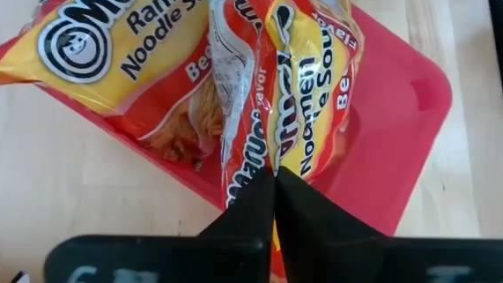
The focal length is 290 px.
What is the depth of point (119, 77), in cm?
10.9
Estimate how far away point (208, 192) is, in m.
0.182
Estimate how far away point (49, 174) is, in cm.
16.8
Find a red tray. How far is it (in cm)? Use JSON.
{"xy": [402, 99], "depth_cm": 22.6}
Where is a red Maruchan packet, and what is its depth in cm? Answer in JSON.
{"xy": [286, 37], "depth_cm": 9.4}
